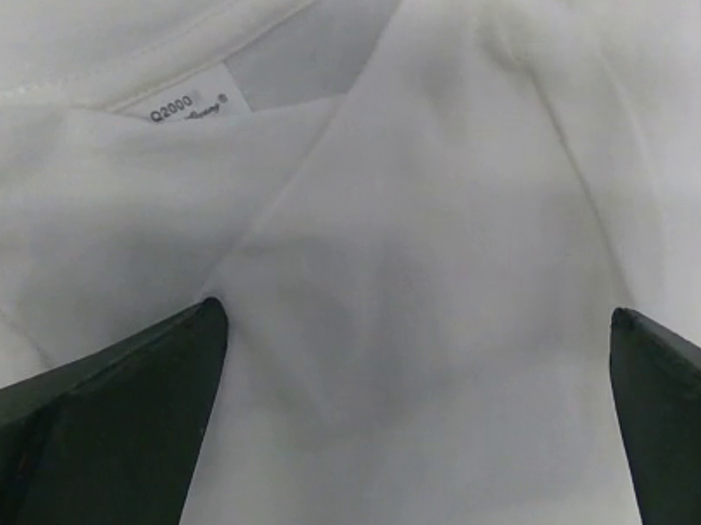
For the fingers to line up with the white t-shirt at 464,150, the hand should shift 1 cm to the right.
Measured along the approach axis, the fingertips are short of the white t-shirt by 5 cm.
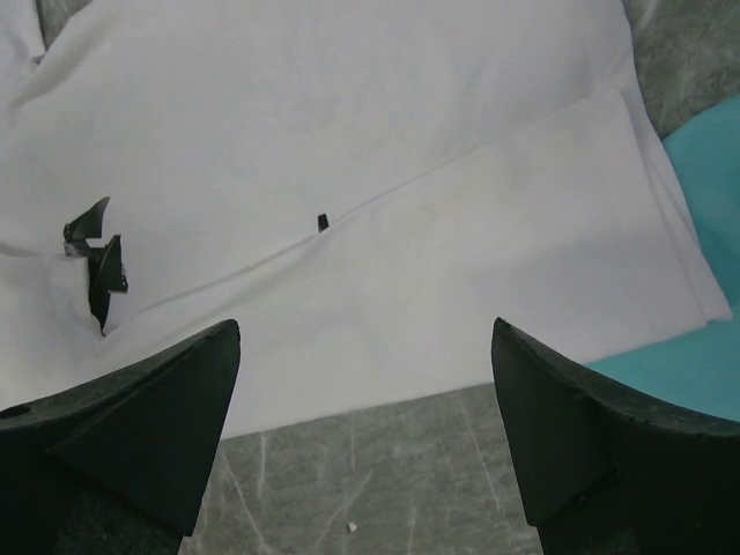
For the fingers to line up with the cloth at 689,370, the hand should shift 17 cm to the right.
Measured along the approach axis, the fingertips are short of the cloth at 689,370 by 3 cm.
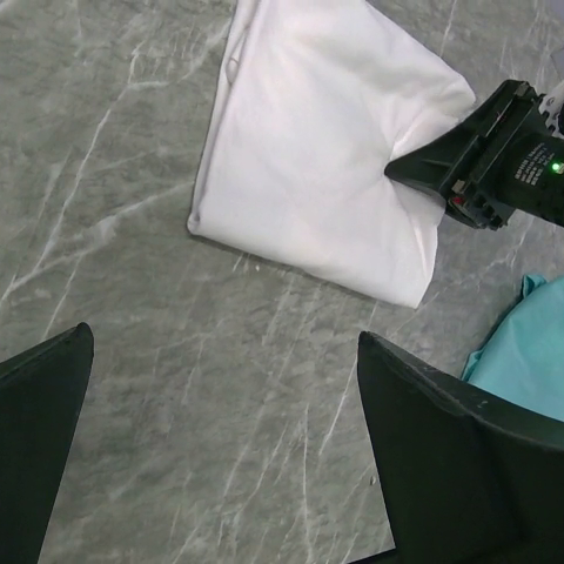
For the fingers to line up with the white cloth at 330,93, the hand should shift 8 cm to the right.
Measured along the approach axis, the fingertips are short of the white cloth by 29 cm.
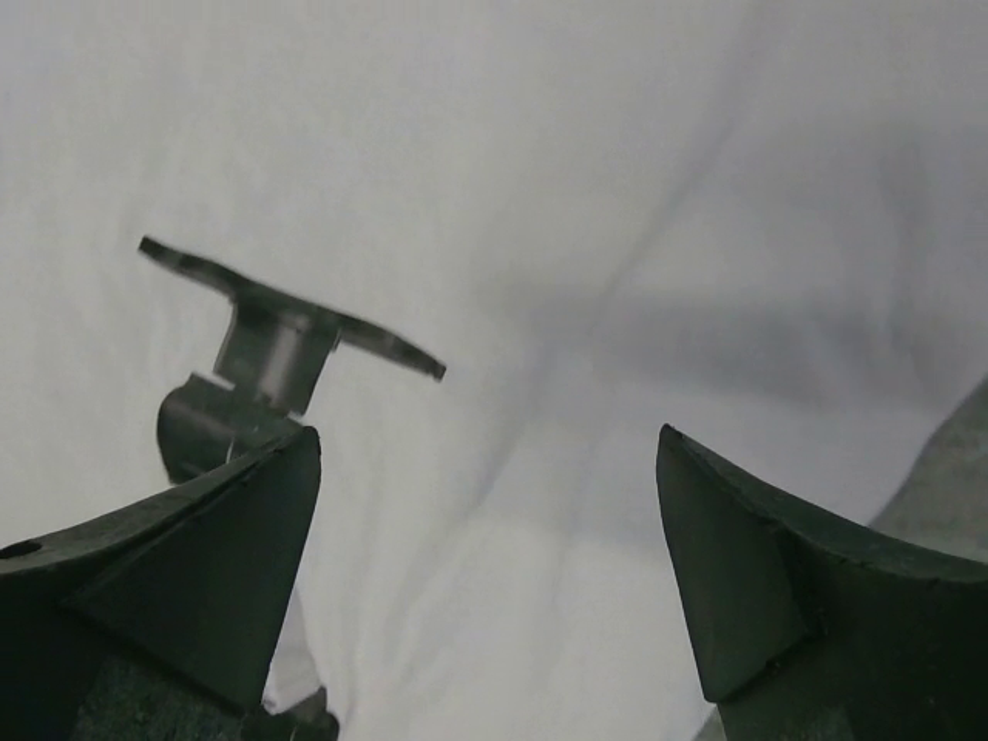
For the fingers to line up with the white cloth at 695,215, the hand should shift 6 cm to the right.
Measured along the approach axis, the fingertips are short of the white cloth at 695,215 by 8 cm.
